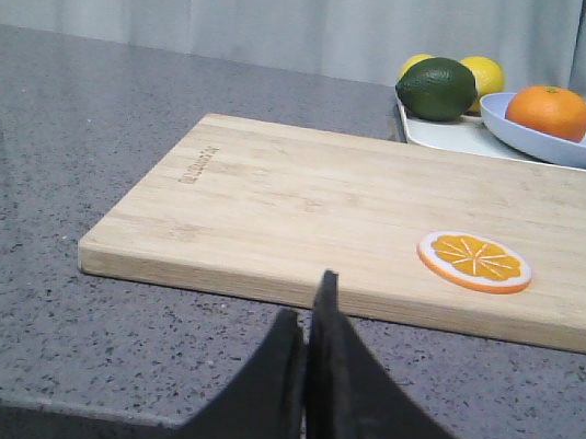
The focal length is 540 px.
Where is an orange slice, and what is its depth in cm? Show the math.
Position in the image: (472, 262)
Endpoints: (420, 244), (529, 280)
Size in pixels = sqrt((529 - 420)^2 + (280 - 244)^2) = 115 px
Physical size: about 5.7 cm
Depth = focal length * physical size / size in pixels = 540 * 5.7 / 115 = 26.8 cm
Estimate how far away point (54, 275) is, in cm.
25.5
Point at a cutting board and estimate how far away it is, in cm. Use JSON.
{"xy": [253, 207], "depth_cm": 31.3}
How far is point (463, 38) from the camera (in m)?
0.73
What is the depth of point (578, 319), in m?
0.25
